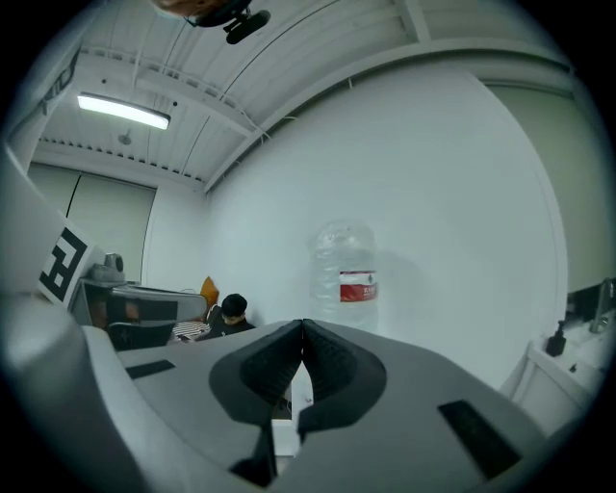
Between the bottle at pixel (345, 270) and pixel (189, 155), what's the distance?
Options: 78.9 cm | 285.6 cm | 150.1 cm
285.6 cm
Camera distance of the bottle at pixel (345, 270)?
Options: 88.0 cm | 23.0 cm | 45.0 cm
45.0 cm
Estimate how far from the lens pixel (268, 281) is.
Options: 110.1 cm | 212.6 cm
110.1 cm
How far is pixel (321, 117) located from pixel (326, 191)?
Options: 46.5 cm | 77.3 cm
77.3 cm
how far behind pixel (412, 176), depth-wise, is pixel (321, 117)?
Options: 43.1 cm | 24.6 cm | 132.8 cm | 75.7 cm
43.1 cm
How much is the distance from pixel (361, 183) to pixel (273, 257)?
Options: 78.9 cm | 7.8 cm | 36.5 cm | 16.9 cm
78.9 cm
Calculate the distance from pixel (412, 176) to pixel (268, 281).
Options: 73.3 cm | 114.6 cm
114.6 cm
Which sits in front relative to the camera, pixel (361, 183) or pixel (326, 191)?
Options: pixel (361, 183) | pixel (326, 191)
pixel (361, 183)
